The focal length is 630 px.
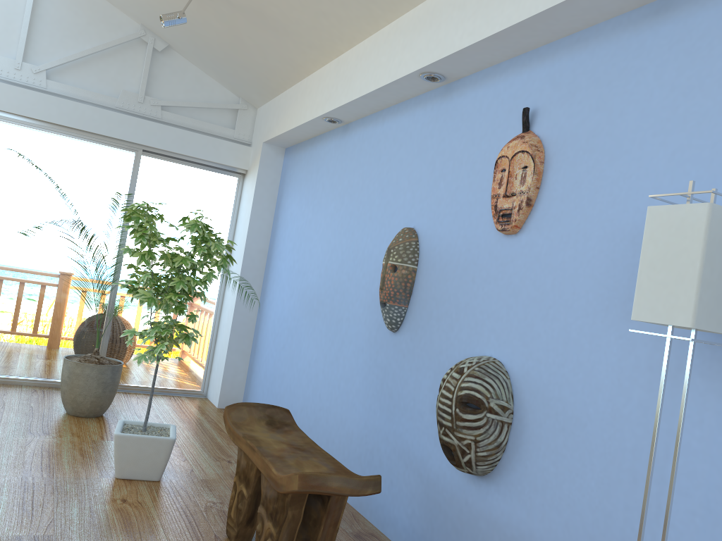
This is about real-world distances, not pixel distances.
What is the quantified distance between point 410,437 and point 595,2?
194 cm

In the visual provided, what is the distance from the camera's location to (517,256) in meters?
2.43

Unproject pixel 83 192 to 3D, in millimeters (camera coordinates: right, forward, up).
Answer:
(-2174, 4900, 611)

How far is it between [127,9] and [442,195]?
3387 millimetres

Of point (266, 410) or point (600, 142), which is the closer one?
point (600, 142)

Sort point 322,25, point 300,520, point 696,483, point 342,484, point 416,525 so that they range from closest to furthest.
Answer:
point 696,483 < point 342,484 < point 300,520 < point 416,525 < point 322,25

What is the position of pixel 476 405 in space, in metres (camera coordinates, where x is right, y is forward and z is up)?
(0.42, 2.30, -0.50)

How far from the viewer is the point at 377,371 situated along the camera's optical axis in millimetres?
3256

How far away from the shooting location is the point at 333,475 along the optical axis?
2.04 metres

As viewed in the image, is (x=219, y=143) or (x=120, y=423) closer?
(x=120, y=423)

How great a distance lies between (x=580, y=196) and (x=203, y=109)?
3.93 m

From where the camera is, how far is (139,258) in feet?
10.0

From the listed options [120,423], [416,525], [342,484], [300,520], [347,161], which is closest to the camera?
[342,484]

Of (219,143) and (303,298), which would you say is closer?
(303,298)

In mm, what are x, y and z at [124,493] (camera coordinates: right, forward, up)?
(-1109, 2930, -1046)

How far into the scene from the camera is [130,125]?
4.97 meters

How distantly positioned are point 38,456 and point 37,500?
613 mm

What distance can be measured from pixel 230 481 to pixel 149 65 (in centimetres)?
342

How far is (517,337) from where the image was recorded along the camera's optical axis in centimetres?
236

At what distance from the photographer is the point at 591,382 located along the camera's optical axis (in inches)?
79.3

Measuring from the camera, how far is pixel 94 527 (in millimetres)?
2522

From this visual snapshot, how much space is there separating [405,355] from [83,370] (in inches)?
89.5

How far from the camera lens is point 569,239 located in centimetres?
220
